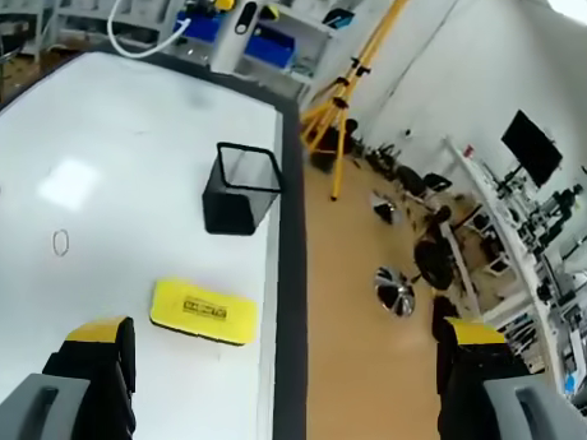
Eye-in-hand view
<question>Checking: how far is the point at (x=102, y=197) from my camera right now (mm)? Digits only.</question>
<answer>292</answer>
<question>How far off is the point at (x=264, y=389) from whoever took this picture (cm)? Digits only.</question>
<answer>25.3</answer>
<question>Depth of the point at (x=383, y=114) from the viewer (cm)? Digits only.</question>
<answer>250.9</answer>
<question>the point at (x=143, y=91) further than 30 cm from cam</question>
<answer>yes</answer>
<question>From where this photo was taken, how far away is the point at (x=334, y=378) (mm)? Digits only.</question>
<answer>1091</answer>
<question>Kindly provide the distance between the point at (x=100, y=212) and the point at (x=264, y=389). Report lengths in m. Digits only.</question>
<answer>0.291</answer>
